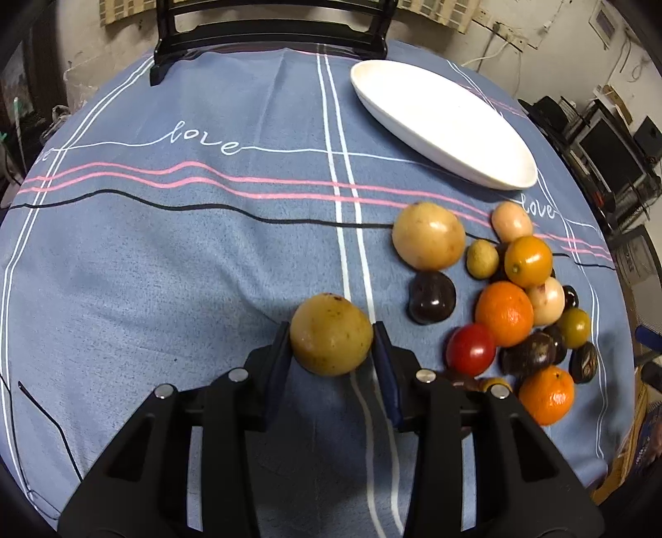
From the camera's view, relative to the round speckled yellow fruit at (329, 331), the dark fruit at (433, 297) is on the right.
The vertical direction in the picture that takes the dark fruit at (433, 297) to the white plate at (428, 111) is up.
For the round speckled yellow fruit at (329, 331) versus the white plate at (428, 111) in the camera frame, the vertical direction is down.
the round speckled yellow fruit at (329, 331) is the destination; in depth from the camera, the white plate at (428, 111) goes closer
the depth move for the dark fruit at (433, 297) to reach the white plate at (428, 111), relative to the camera, is farther
